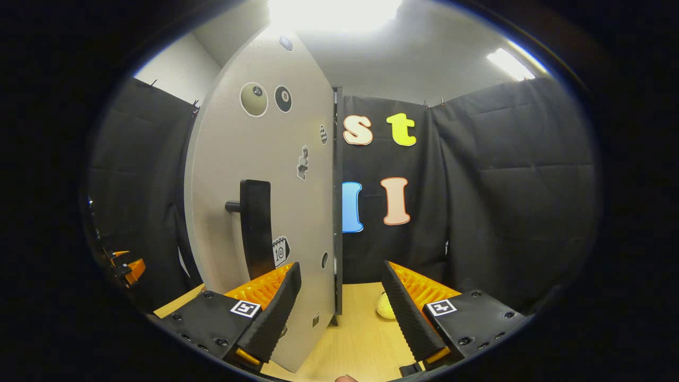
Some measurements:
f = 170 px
Q: Can you tell if point (349, 76) is more than 0.5 meters away from the camera?
A: Yes.
Q: Can you tell if point (274, 286) is more than 0.2 meters away from the camera?
A: No.
Q: Can you tell if point (348, 250) is more than 0.6 meters away from the camera?
A: Yes.
Q: Can you tell if point (339, 184) is more than 0.2 meters away from the camera?
A: Yes.
Q: Can you tell if point (449, 283) is more than 0.5 meters away from the camera?
A: Yes.
Q: Can you tell if point (363, 81) is more than 1.9 meters away from the camera?
A: No.
